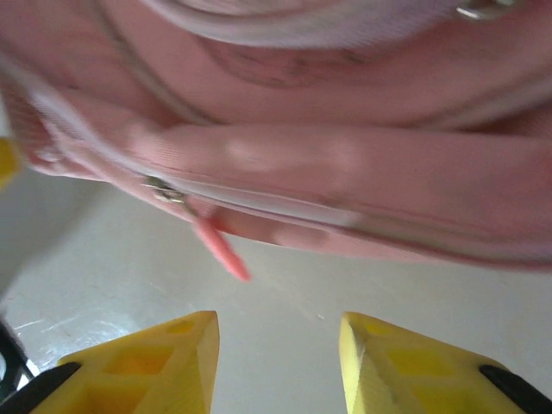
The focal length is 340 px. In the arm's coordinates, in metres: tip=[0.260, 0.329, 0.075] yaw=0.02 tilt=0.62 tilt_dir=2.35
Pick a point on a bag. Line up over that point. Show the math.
Bag: pixel (345, 164)
Spot straight below the gripper: (340, 279)
Gap right in the image ≈ 0.016 m
Gap up in the image ≈ 0.045 m
Image right, in the arm's axes = (cos(yaw), sin(yaw)) = (cos(0.02), sin(0.02)) = (1.000, 0.020)
Image up, in the arm's axes = (-sin(yaw), cos(yaw)) = (-0.020, 1.000)
Move = gap right * image right + gap up * image up = 0.016 * (1.000, 0.020) + 0.045 * (-0.020, 1.000) = (0.015, 0.045) m
New position = tip + move = (0.260, 0.329) + (0.015, 0.045) = (0.275, 0.374) m
Length of the move = sqrt(0.015^2 + 0.045^2) = 0.047 m
Lined up before moving (within 0.02 m)? 0.047 >= 0.02, so no
